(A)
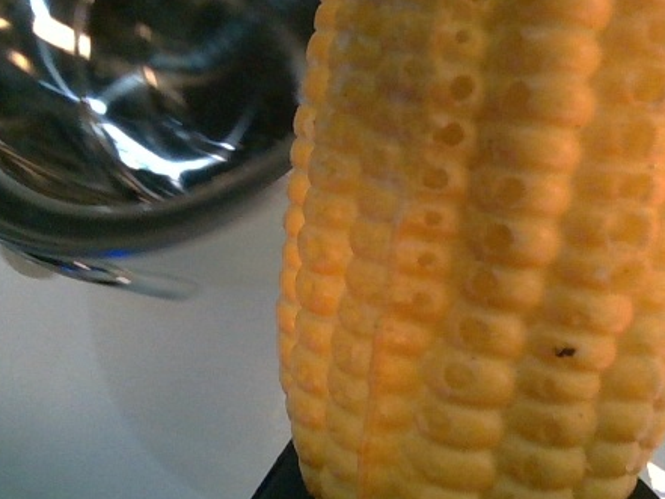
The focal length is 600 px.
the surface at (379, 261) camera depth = 6.1 centimeters
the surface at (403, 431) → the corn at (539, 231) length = 2.4 centimeters
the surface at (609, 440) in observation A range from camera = 5.8 centimeters
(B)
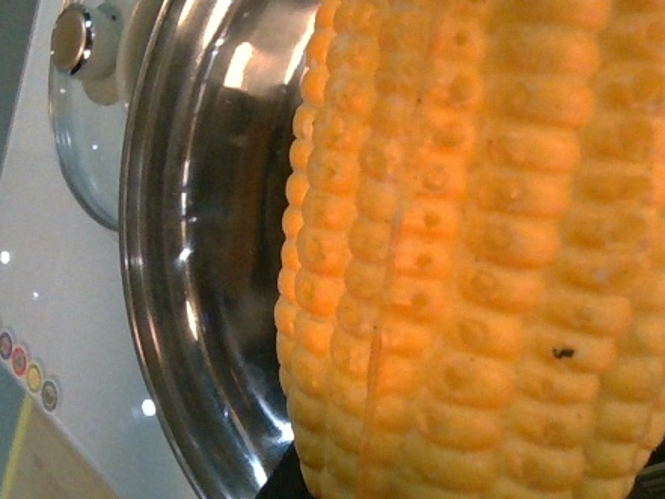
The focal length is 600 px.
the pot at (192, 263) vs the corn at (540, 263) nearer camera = the corn
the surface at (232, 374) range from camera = 20.4 centimeters
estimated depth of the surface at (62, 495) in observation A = 34.1 centimeters
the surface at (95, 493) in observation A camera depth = 33.3 centimeters
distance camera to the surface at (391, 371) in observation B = 6.1 centimeters
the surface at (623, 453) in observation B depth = 5.8 centimeters
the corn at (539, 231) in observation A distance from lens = 5.5 centimeters
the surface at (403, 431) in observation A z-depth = 6.1 centimeters
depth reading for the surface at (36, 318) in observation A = 36.1 centimeters
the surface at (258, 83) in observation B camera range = 20.1 centimeters
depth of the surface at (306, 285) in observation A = 6.6 centimeters
